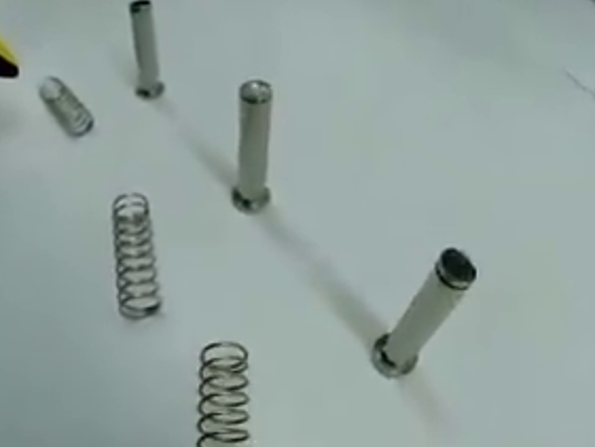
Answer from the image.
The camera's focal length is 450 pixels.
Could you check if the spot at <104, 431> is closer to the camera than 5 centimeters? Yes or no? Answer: no
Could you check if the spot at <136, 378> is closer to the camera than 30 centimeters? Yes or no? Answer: yes
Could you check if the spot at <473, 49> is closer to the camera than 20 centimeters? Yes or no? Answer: no
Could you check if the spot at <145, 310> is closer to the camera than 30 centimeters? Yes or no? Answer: yes
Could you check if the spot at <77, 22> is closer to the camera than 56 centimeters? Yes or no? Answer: yes
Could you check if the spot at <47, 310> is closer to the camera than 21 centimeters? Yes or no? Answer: yes
